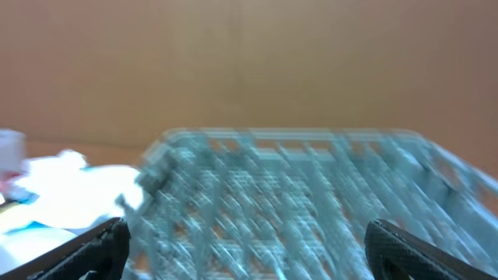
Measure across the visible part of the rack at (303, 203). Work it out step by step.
Physical span ≈ 47.9 cm
Edge pixels: (141, 204), (482, 204)
Span in the image = 482 − 141 = 341 px
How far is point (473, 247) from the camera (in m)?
0.339
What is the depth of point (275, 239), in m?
0.361
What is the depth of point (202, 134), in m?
0.512
